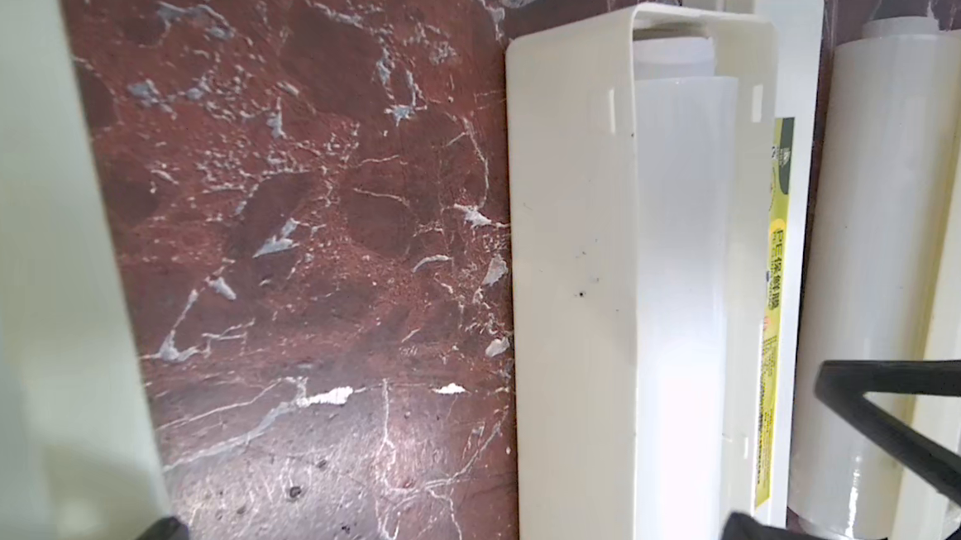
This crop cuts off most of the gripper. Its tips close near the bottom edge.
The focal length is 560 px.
Estimate how far the milky plastic wrap roll at (896, 89) sits to the left or right of the gripper tips.
Right: 275 millimetres
What advance is still needed to bring the fingertips level with the milky plastic wrap roll at (896, 89)?
278 millimetres
